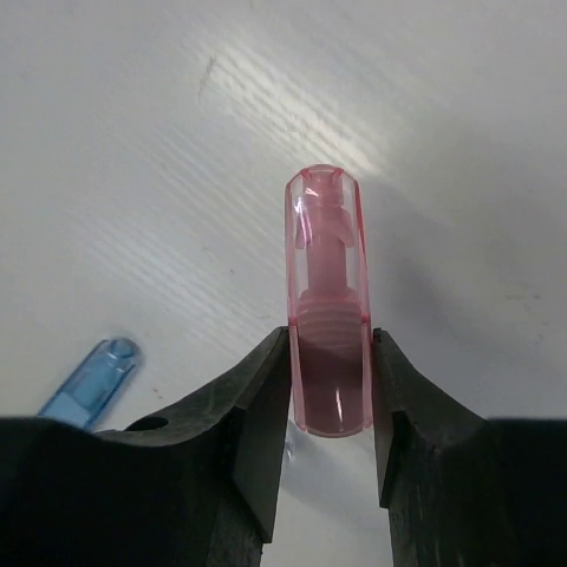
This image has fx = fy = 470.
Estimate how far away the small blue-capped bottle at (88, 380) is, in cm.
21.9
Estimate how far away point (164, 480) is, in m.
0.050
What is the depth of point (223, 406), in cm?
8.4
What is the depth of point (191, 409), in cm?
8.3
